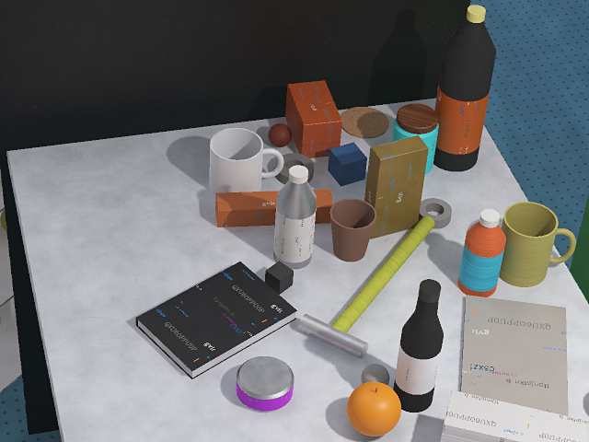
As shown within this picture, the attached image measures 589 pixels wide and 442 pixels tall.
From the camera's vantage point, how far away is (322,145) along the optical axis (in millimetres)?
2552

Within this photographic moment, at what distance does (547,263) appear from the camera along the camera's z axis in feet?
7.67

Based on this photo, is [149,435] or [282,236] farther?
[282,236]

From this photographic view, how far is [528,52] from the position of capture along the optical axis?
4335mm

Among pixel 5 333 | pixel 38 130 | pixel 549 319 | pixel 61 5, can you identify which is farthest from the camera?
pixel 5 333

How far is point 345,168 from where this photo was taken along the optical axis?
2.49 metres

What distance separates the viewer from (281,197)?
2278 millimetres

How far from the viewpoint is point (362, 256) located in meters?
2.38

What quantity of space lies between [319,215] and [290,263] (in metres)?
0.12

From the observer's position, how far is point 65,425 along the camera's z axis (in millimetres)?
2084

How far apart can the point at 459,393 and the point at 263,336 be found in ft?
1.11

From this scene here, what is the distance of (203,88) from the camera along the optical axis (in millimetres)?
2650

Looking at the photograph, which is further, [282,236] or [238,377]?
[282,236]

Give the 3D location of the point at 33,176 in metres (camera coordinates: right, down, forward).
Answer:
(-0.449, -0.077, 2.490)

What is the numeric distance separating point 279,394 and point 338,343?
0.15 m

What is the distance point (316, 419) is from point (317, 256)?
34.9 cm

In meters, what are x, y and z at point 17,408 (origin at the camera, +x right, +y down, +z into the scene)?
(-0.611, 0.414, 3.202)
